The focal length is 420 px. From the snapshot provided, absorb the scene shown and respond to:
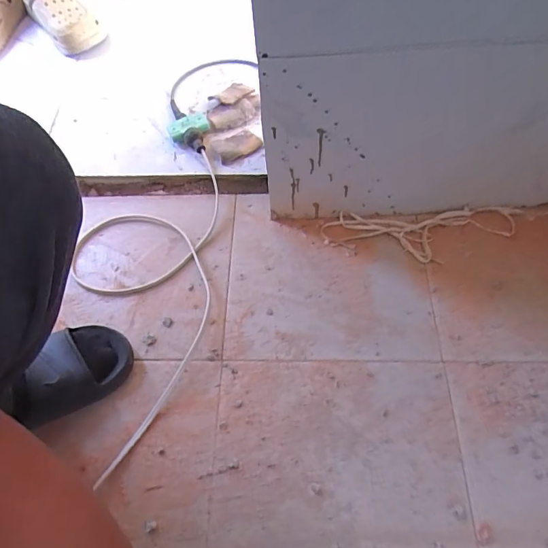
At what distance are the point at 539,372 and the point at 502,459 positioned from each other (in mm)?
132

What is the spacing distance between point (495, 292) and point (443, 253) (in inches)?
3.67

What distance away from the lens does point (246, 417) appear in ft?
1.763

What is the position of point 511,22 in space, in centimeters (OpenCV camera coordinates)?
(25.7, -27.2, 44.9)

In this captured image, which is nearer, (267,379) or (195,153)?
(267,379)

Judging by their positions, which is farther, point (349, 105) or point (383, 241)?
point (383, 241)

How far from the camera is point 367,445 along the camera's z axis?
20.16 inches

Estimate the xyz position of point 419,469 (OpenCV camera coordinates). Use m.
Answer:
(0.174, 0.235, 0.500)

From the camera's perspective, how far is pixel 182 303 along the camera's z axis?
24.69 inches

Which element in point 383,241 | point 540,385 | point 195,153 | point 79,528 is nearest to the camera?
point 79,528

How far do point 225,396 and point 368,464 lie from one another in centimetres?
19.8

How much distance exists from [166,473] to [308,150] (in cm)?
45.4

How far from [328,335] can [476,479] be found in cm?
24.5

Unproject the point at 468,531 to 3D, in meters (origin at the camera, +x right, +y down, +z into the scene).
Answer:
(0.217, 0.287, 0.464)

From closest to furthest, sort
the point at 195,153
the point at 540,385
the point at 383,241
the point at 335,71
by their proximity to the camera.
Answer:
1. the point at 335,71
2. the point at 540,385
3. the point at 383,241
4. the point at 195,153

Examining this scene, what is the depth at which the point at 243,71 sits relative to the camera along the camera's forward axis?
3.034 feet

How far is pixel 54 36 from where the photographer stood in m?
1.008

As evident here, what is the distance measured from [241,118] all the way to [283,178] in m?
0.244

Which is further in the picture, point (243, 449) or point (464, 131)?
point (464, 131)

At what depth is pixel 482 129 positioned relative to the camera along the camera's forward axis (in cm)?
57.0

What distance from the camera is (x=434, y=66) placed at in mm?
486

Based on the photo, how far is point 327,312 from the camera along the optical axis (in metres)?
0.610

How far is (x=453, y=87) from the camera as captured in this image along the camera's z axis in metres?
0.515
